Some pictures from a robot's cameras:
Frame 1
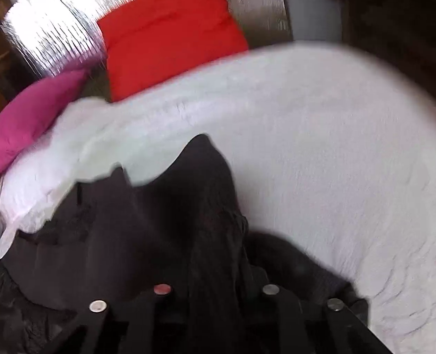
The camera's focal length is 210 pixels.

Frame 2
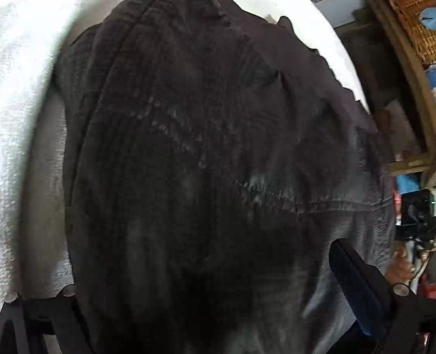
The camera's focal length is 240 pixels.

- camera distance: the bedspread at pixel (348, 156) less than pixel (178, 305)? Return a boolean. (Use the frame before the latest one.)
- false
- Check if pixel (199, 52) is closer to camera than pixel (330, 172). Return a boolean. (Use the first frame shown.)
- false
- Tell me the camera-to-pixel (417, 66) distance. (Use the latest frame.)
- about 0.514 meters
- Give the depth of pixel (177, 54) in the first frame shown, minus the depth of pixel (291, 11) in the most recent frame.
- 0.100 meters
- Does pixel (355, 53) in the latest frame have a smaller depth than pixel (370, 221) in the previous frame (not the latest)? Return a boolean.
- false
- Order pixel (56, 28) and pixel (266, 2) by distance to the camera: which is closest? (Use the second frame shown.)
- pixel (56, 28)
